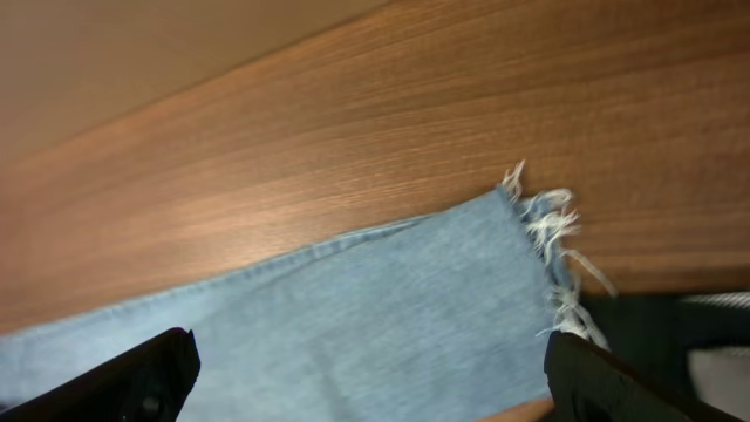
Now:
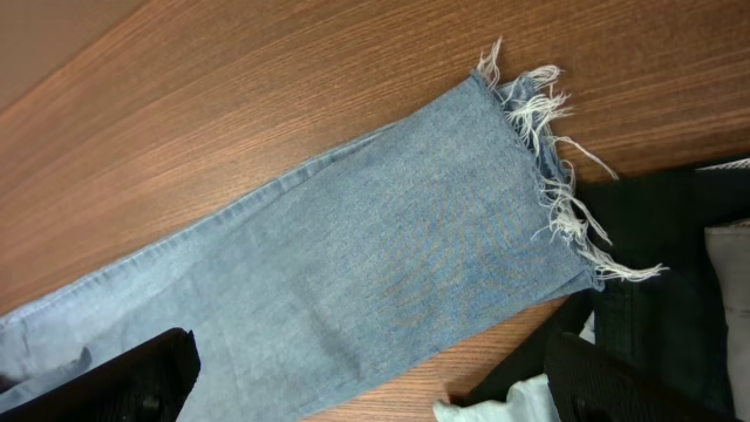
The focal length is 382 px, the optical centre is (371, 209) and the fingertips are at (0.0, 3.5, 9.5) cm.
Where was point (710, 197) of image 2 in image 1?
[692, 324]
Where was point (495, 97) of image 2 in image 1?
[514, 209]
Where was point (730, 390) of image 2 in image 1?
out of view
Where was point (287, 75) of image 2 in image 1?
[335, 158]
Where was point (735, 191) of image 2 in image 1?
[713, 321]
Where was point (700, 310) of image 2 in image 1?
out of view
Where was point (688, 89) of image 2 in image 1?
[676, 229]
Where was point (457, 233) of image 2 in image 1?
[470, 322]
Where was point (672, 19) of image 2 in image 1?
[664, 171]
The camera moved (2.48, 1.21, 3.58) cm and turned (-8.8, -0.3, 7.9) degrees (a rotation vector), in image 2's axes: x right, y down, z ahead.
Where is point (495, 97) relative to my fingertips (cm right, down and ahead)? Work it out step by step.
Match in image 1: (514, 209)
Lens distortion: small
With the camera's turn undone = (514, 209) rotated by (8.8, 0.3, -7.9) degrees = (513, 130)
Parallax in y = 130 - 97 = 33 px
Pixels from centre = 130 - 209 = -79 px
Depth = (focal length * move down - pixels from centre * move ahead) / parallax = (382 * 1.21 - (-79) * 3.58) / 33 = (462.22 - (-282.82)) / 33 = 745.04 / 33 = 22.6 cm
Right of the camera = (x - centre x) * depth / focal length = (495 - 371) * 22.6 / 382 = 7.3 cm
Down from the camera = (y - centre y) * depth / focal length = (97 - 209) * 22.6 / 382 = -6.6 cm
Offset = (right, down, depth) - fingertips = (7.3, -6.6, 22.6) - (0.0, 3.5, 9.5) = (7.3, -10.1, 13.1) cm
Would closing now pinch that exact spot? no
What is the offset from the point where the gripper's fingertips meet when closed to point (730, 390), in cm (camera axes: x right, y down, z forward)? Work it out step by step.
Match in image 1: out of view, so can't triangulate
Estimated depth: about 16.9 cm
Right of the camera = (x - centre x) * depth / focal length = (730 - 371) * 16.9 / 382 = 15.9 cm
Down from the camera = (y - centre y) * depth / focal length = (390 - 209) * 16.9 / 382 = 8.0 cm
Offset = (right, down, depth) - fingertips = (15.9, 8.0, 16.9) - (0.0, 3.5, 9.5) = (15.9, 4.5, 7.4) cm
Would closing now pinch that exact spot? no
